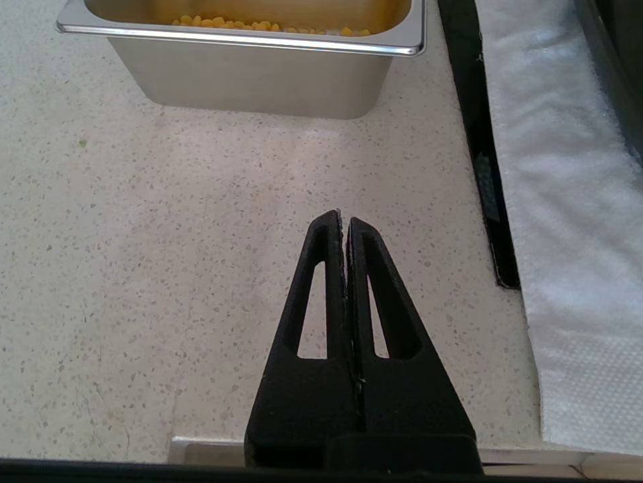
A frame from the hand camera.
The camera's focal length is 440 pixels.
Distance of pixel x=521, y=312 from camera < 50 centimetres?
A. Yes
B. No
A
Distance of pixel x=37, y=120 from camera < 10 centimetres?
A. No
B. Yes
A
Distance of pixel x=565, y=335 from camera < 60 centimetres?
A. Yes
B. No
A
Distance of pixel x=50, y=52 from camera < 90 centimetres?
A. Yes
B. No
A
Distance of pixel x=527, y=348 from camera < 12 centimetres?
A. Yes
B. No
B
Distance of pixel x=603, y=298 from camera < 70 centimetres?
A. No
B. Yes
B
